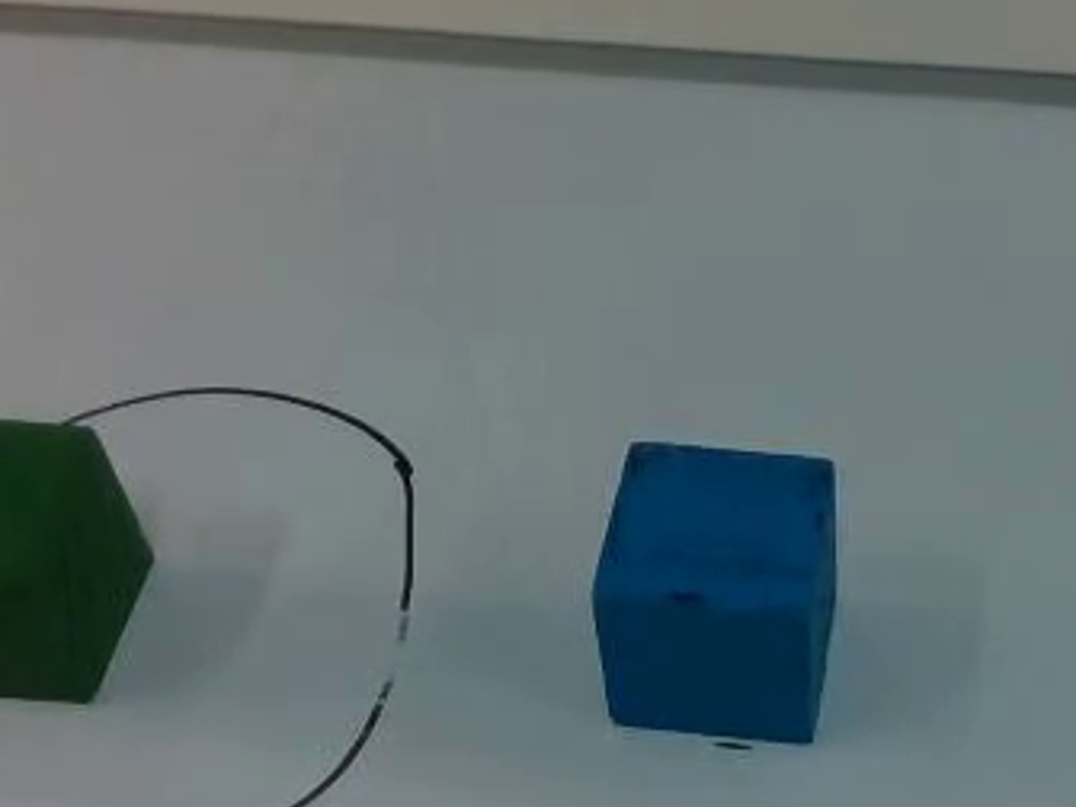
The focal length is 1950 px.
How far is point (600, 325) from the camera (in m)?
0.564
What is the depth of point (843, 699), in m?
0.473
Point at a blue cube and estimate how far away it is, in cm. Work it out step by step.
Position in the image: (715, 590)
Edge pixels: (700, 732), (728, 449)
Apparent size = √((728 − 700)² + (732 − 449)²) = 284 px
True size ≈ 6.7 cm
Depth = focal length × true size / apparent size = 1950 × 6.7 / 284 = 46.0 cm
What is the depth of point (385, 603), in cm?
49.8
